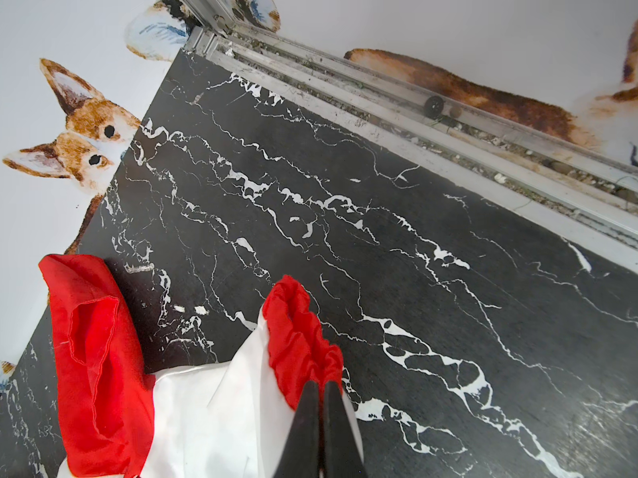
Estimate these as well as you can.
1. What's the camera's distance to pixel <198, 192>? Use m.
Around 0.335 meters
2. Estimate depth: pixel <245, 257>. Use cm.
Around 28.7 centimeters
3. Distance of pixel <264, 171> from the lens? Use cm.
Around 29.5 centimeters
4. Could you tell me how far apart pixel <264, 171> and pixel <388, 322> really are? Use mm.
Around 193 millimeters
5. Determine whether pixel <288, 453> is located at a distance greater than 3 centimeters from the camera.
Yes
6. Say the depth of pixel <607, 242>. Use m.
Around 0.176 meters
